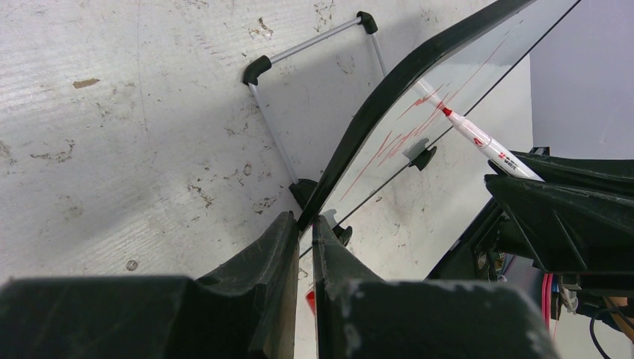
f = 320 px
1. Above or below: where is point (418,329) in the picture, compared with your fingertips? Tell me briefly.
Point (418,329) appears below the fingertips in the picture.
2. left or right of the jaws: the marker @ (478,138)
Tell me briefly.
Going by the photo, right.
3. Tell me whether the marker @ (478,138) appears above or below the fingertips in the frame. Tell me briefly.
In the frame, the marker @ (478,138) is above the fingertips.
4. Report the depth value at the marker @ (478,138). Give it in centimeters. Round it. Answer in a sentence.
I'd estimate 18 cm.
